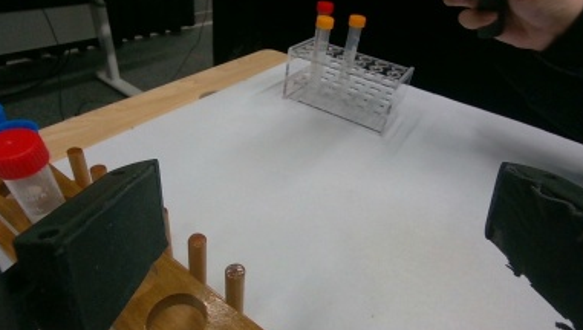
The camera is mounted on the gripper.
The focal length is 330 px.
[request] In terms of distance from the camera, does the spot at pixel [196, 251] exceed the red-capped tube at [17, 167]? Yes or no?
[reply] yes
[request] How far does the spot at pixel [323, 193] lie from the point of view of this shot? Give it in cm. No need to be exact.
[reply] About 33 cm from the camera.
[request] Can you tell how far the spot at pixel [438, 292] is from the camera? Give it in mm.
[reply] It's about 258 mm away.
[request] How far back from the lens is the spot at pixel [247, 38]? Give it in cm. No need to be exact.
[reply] 153 cm, roughly.
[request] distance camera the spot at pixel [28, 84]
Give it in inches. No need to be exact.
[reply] 64 in from the camera.
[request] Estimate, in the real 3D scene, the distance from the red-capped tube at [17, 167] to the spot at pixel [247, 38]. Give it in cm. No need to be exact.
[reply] 152 cm or so.
